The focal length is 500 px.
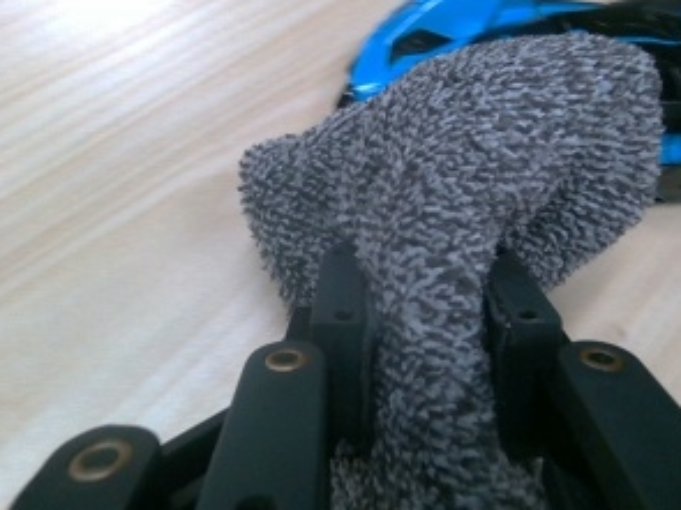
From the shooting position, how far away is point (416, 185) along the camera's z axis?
0.081 m

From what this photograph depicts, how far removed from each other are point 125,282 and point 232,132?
0.054 m

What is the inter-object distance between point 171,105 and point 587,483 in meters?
0.148

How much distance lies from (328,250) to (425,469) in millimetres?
42

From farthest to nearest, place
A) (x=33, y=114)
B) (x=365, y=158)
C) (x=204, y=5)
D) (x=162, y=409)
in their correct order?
(x=204, y=5)
(x=33, y=114)
(x=162, y=409)
(x=365, y=158)

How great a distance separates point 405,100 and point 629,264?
9.8 cm

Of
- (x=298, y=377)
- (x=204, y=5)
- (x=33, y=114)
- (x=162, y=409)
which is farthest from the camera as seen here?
(x=204, y=5)

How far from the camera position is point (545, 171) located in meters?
0.083

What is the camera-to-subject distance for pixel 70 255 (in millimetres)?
136

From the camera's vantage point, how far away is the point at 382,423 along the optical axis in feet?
0.248

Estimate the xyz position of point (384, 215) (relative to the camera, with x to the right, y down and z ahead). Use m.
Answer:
(0.007, -0.007, 0.084)

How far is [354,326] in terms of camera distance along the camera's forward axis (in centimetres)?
7.4

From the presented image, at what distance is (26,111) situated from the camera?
6.01 inches

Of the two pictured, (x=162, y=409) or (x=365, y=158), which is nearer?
(x=365, y=158)

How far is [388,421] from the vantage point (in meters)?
0.075

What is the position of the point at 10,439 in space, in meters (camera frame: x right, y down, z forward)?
(-0.075, 0.042, 0.118)

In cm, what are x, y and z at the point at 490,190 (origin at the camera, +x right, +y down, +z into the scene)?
(2.4, -1.0, 7.9)

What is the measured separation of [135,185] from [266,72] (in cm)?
5.6

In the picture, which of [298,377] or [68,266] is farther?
[68,266]

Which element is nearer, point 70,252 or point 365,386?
point 365,386

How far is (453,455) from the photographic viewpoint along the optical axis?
7.1 centimetres

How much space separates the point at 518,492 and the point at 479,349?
0.021 m

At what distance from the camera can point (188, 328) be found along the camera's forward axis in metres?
0.130
